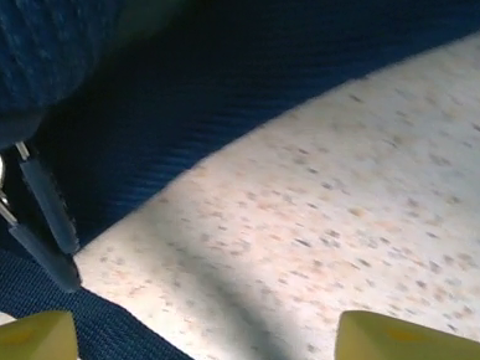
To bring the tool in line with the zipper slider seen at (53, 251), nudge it left.
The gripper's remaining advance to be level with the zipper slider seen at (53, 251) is 68 mm.
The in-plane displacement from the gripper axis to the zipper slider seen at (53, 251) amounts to 52 mm left and 34 mm down.
